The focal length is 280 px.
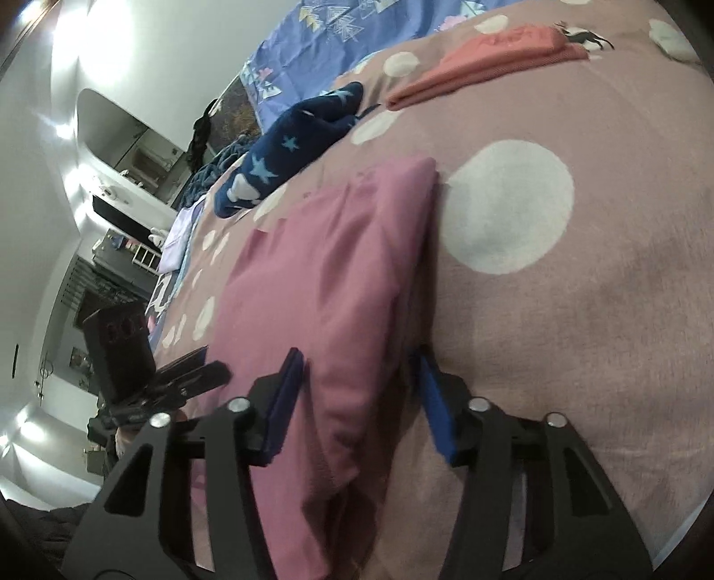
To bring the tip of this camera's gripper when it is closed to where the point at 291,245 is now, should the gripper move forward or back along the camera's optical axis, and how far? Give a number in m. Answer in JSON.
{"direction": "forward", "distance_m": 0.074}

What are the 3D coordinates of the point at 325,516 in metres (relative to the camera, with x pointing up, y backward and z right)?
(-0.101, -0.085, -0.014)

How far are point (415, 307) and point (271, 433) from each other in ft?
0.239

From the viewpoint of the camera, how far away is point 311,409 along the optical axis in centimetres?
10.0

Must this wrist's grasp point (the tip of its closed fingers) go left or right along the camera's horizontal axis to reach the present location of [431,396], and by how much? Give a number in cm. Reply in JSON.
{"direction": "right", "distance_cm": 2.3}

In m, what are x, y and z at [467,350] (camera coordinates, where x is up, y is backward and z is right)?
(-0.024, -0.088, 0.038)

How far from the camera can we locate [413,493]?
0.254ft

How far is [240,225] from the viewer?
419mm

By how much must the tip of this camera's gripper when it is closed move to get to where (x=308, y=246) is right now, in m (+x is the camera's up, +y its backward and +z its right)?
(0.061, -0.051, -0.034)

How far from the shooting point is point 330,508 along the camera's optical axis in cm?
8.8

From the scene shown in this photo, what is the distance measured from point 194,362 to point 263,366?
0.142 m

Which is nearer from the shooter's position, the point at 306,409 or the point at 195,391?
the point at 306,409

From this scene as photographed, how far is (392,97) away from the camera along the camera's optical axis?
0.212 metres

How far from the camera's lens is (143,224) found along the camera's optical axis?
2648 mm

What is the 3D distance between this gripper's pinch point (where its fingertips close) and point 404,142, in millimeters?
147

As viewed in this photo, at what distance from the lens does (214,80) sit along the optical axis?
1.025m

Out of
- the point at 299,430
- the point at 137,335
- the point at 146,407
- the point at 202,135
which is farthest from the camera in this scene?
the point at 202,135

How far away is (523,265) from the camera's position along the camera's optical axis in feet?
0.279

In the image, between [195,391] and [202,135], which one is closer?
[195,391]

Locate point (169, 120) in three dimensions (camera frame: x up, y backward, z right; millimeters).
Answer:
(1126, -1309, -1303)

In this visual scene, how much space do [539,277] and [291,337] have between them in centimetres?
12.1

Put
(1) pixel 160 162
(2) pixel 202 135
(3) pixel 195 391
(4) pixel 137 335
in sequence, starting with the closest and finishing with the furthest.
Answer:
(3) pixel 195 391 → (4) pixel 137 335 → (2) pixel 202 135 → (1) pixel 160 162

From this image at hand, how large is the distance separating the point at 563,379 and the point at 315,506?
10.2 cm

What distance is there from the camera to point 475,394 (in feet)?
0.261

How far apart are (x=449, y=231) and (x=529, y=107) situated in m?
0.097

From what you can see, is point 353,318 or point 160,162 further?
point 160,162

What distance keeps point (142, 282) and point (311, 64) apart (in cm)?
436.0
